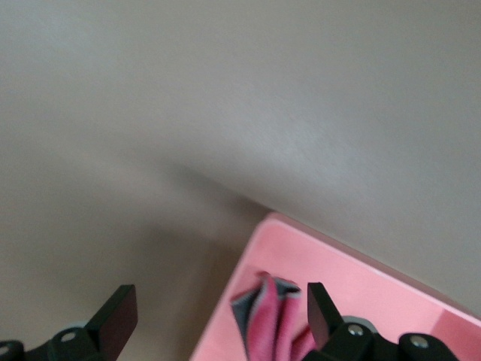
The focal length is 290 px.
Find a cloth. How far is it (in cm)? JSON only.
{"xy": [266, 311], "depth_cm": 31.1}
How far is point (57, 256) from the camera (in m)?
0.36
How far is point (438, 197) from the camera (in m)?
0.32
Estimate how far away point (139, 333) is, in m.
0.36
